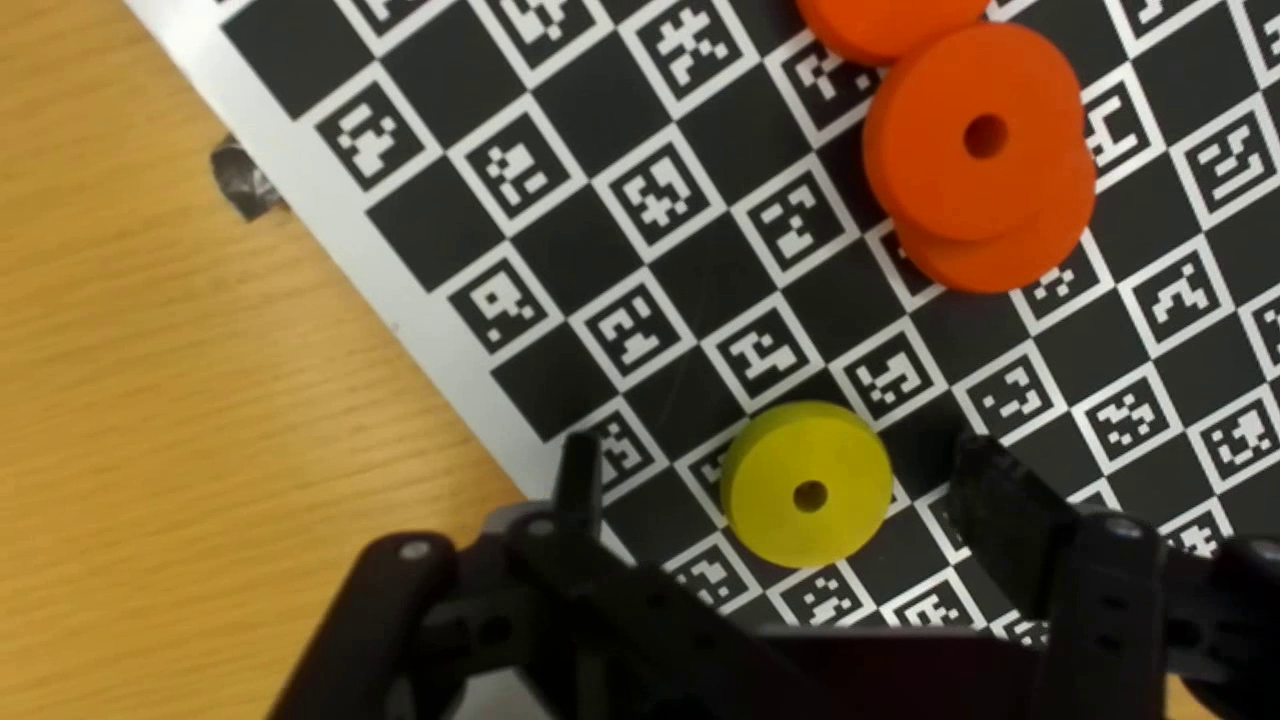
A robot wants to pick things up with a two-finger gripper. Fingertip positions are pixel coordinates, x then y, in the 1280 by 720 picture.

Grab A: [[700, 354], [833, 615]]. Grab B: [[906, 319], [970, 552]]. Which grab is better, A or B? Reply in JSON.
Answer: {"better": "A", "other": "misses"}

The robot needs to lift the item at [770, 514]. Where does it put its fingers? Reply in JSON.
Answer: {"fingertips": [[686, 540], [921, 414]]}

